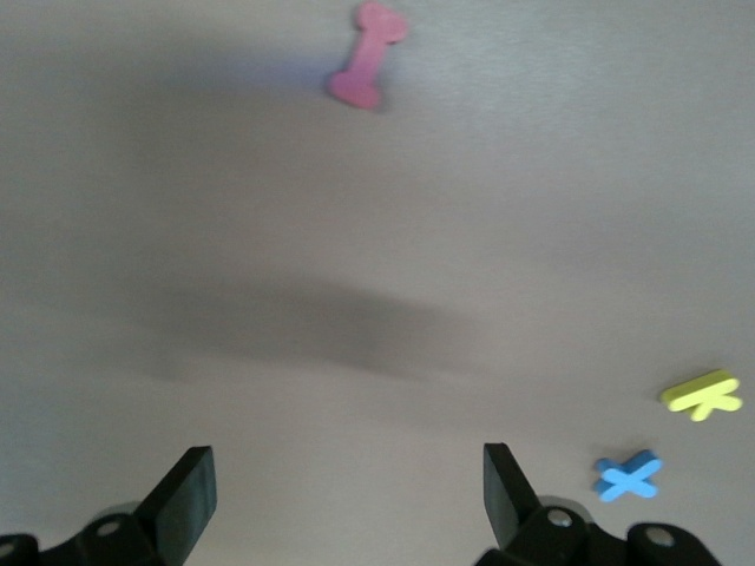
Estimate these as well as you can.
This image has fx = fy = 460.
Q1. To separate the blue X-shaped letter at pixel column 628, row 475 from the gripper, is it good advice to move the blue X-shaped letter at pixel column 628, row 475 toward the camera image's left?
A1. no

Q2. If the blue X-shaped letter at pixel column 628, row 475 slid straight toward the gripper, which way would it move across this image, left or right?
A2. left

